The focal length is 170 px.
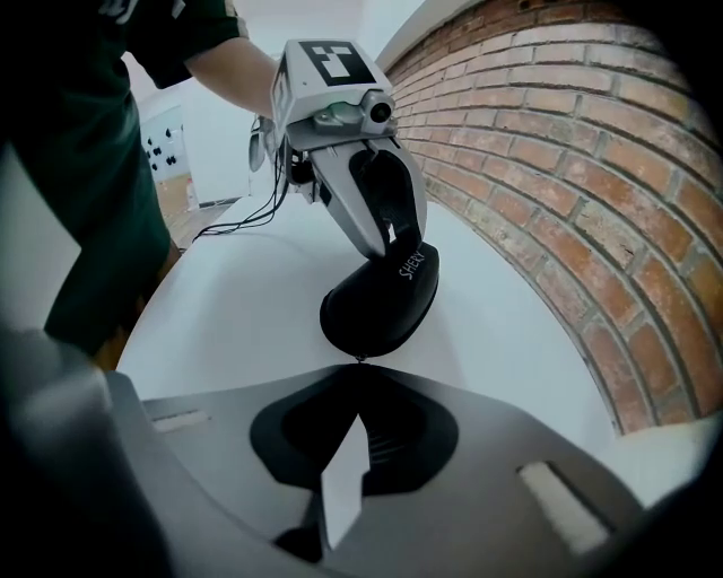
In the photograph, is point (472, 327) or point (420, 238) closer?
point (420, 238)

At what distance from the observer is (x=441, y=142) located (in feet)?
1.456

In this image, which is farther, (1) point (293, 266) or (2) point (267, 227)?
(2) point (267, 227)

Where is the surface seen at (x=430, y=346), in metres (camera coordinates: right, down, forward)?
(0.067, 0.060, 0.154)

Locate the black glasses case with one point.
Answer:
(380, 303)

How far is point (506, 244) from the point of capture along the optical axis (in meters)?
0.292

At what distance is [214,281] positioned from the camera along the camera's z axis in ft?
0.605

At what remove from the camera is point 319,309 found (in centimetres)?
17.2

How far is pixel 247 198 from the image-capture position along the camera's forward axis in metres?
0.412

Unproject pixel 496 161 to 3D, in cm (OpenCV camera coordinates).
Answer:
(30.2, -27.4, 27.5)

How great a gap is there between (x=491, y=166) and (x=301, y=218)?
17.54 inches

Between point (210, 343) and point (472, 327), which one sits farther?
point (472, 327)

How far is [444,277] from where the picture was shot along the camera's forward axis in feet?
0.764

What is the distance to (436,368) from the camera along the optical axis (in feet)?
0.451

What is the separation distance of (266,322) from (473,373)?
0.208 meters

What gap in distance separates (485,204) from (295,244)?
423 mm

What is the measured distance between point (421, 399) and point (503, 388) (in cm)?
13.7

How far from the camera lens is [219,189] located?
1903 millimetres
